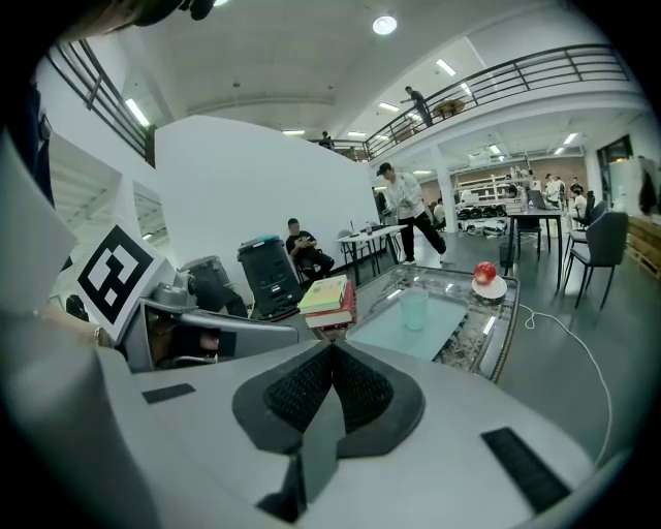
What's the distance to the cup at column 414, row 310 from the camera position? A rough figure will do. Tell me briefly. The cup at column 414, row 310 is at a depth of 37cm.
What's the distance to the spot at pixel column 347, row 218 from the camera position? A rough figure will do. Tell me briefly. The spot at pixel column 347, row 218 is at a depth of 319cm.
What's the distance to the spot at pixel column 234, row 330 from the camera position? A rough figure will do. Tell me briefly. The spot at pixel column 234, row 330 is at a depth of 10cm.
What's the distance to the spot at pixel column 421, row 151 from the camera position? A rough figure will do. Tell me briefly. The spot at pixel column 421, row 151 is at a depth of 325cm.
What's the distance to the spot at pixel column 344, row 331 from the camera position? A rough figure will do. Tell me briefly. The spot at pixel column 344, row 331 is at a depth of 49cm.
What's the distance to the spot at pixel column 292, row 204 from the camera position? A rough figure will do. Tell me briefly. The spot at pixel column 292, row 204 is at a depth of 258cm.
